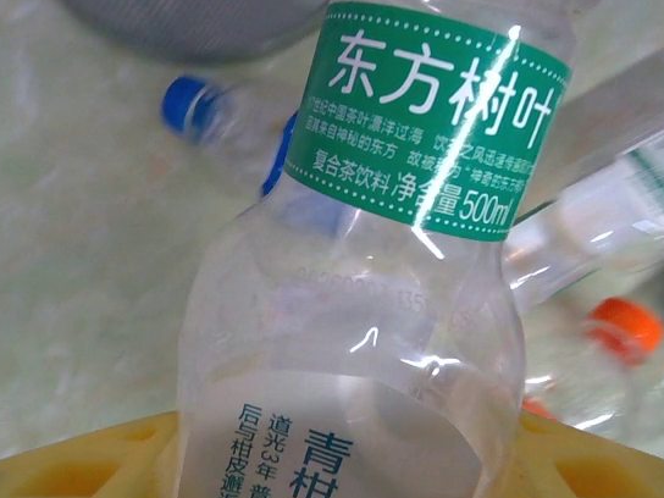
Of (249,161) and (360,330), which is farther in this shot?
(249,161)

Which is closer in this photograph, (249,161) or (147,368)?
(147,368)

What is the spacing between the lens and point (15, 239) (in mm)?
251

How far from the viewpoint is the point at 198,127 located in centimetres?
24.3

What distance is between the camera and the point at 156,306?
9.89 inches

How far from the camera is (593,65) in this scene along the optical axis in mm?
289

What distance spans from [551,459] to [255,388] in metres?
0.045

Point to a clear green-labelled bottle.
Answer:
[426,131]

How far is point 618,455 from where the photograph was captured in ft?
0.233

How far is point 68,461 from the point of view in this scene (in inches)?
2.71

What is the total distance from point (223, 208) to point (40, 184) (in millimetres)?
101

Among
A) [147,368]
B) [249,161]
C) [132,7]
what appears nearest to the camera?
[132,7]

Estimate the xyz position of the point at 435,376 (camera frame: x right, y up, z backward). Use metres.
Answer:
(0.016, -0.020, -0.076)

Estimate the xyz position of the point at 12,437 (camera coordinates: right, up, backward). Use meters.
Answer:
(-0.162, -0.096, -0.237)

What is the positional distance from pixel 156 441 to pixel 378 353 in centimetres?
3.7

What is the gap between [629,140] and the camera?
0.283 meters

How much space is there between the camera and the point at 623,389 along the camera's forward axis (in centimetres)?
26.1
